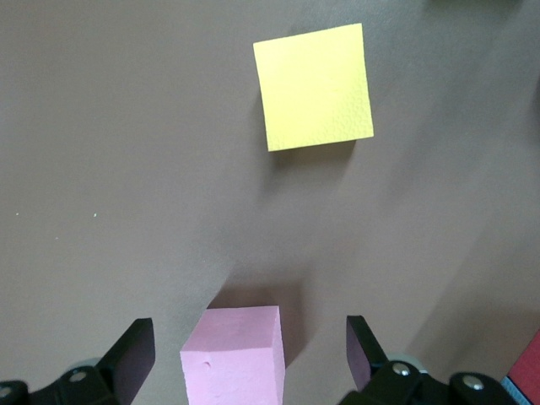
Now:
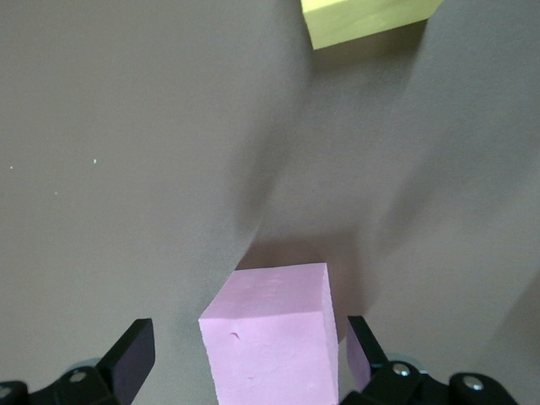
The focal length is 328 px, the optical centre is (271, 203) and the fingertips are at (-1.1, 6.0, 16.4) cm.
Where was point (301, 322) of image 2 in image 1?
[256, 355]
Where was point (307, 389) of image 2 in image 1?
[259, 404]
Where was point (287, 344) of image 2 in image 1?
[245, 371]
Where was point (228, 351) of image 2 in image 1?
[201, 376]
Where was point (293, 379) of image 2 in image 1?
[248, 397]
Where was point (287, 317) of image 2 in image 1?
[246, 351]
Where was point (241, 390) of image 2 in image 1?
out of view
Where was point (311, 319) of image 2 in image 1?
[264, 352]
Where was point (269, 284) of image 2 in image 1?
[234, 323]
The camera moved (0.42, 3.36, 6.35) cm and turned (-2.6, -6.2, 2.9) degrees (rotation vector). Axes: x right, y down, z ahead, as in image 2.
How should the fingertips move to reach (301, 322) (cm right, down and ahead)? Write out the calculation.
Same point in image 1: (256, 355)
Lens distortion: small, but the point shifts too little to triangulate reliably
Depth ≈ 15.3 cm
Right of the camera = (x − centre x) × depth ÷ focal length = (301 − 271) × 15.3 ÷ 328 = 1.4 cm
Down from the camera = (y − centre y) × depth ÷ focal length = (322 − 203) × 15.3 ÷ 328 = 5.6 cm
From the fingertips = (right, down, depth) − fingertips = (1.4, 5.6, 15.3) − (-1.1, 6.0, 16.4) = (2.5, -0.4, -1.1) cm
Would closing now pinch that exact spot? maybe
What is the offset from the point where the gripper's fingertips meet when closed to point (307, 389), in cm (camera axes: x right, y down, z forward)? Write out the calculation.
Same point in image 1: (259, 404)
Lens distortion: small
Without the rotation = (259, 404) rotated by (2.6, 6.2, -2.9) degrees = (304, 384)
Disparity in y = 384 − 389 = -5 px, too small to triangulate
Depth ≈ 16.0 cm
Right of the camera = (x − centre x) × depth ÷ focal length = (307 − 271) × 16.0 ÷ 328 = 1.8 cm
Down from the camera = (y − centre y) × depth ÷ focal length = (389 − 203) × 16.0 ÷ 328 = 9.1 cm
From the fingertips = (right, down, depth) − fingertips = (1.8, 9.1, 16.0) − (-1.1, 6.0, 16.4) = (2.9, 3.1, -0.4) cm
Would closing now pinch that exact spot? no
